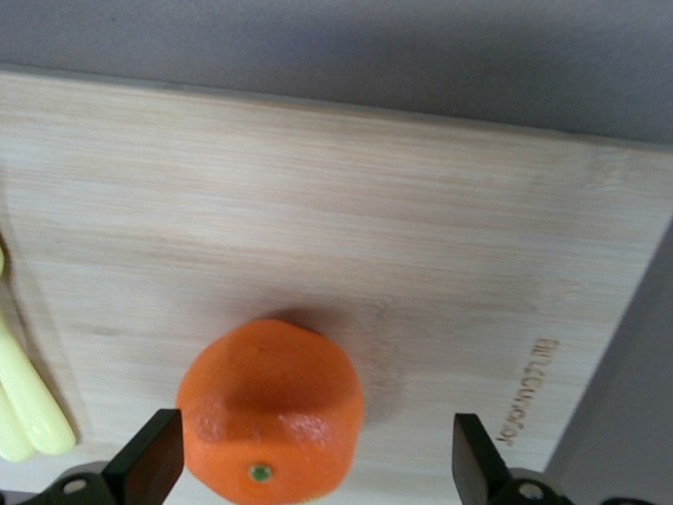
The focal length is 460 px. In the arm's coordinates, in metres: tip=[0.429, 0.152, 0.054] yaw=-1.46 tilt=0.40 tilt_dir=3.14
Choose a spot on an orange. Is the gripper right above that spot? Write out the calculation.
Orange: pixel (270, 402)
Going straight down, the gripper lands at: (318, 438)
Offset right in the picture ≈ -0.015 m
Offset up in the picture ≈ 0.016 m
Picture right, in the arm's axes = (cos(yaw), sin(yaw)) = (cos(-1.46), sin(-1.46)) = (0.111, -0.994)
Picture up, in the arm's axes = (-sin(yaw), cos(yaw)) = (0.994, 0.111)
Move = offset right × picture right + offset up × picture up = -0.015 × (0.111, -0.994) + 0.016 × (0.994, 0.111) = (0.014, 0.017) m
New position = tip + move = (0.429, 0.152) + (0.014, 0.017) = (0.443, 0.169) m
Distance to move = √(0.014² + 0.017²) = 0.022 m
Lined up (within 0.02 m)? 0.022 ≥ 0.02, so no
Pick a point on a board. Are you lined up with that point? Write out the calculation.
Board: pixel (470, 256)
Going straight down, the gripper lands at: (318, 438)
Offset right in the picture ≈ 0.058 m
Offset up in the picture ≈ 0.049 m
Picture right, in the arm's axes = (cos(yaw), sin(yaw)) = (cos(-1.46), sin(-1.46)) = (0.111, -0.994)
Picture up, in the arm's axes = (-sin(yaw), cos(yaw)) = (0.994, 0.111)
Move = offset right × picture right + offset up × picture up = 0.058 × (0.111, -0.994) + 0.049 × (0.994, 0.111) = (0.055, -0.052) m
New position = tip + move = (0.429, 0.152) + (0.055, -0.052) = (0.484, 0.100) m
Distance to move = √(0.055² + (-0.052)²) = 0.076 m
Lined up (within 0.02 m)? 0.076 ≥ 0.02, so no
